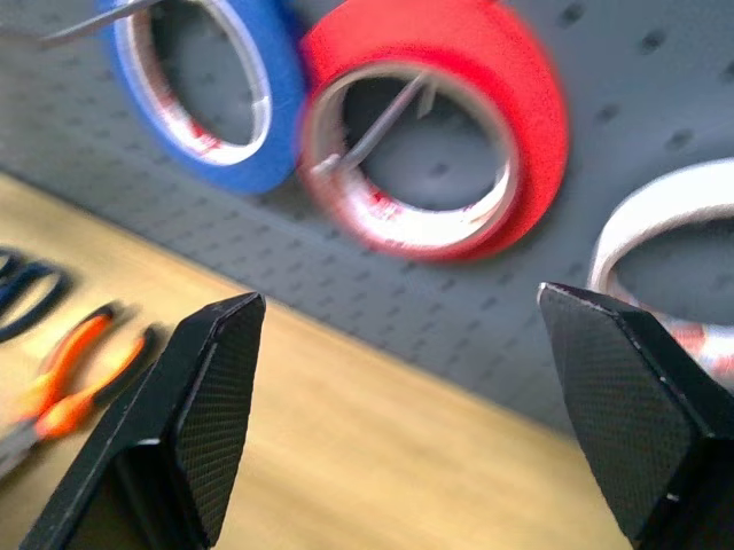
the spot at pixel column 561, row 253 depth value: 0.223 m
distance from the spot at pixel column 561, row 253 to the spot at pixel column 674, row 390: 0.170 m
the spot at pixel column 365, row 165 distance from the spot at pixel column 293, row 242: 0.105 m
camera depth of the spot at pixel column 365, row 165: 0.225 m
